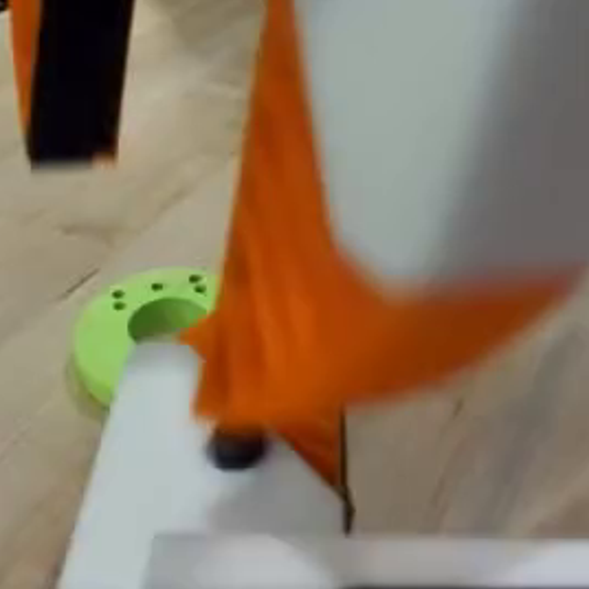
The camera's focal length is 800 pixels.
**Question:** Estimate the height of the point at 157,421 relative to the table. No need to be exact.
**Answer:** It's 181 millimetres up.

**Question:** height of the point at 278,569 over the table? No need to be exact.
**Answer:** It's 195 millimetres up.

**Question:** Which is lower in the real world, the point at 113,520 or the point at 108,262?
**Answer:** It's the point at 108,262.

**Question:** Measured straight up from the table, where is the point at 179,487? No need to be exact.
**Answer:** Its height is 183 millimetres.

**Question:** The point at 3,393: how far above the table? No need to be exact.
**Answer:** It's 0 millimetres up.

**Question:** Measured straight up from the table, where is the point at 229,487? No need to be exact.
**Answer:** It's 183 millimetres up.

